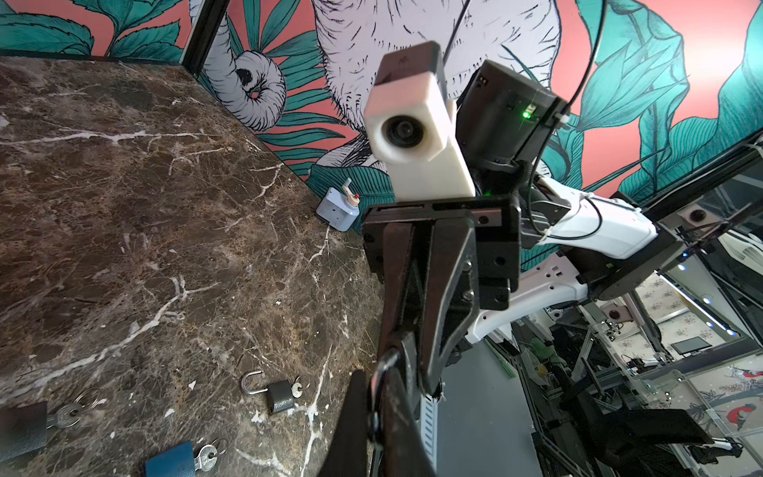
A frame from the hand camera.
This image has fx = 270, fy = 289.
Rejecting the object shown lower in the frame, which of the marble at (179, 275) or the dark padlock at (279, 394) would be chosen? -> The marble
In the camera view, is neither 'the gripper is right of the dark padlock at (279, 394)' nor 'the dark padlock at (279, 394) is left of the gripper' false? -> Yes
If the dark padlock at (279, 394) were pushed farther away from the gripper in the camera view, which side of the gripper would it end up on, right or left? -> Left
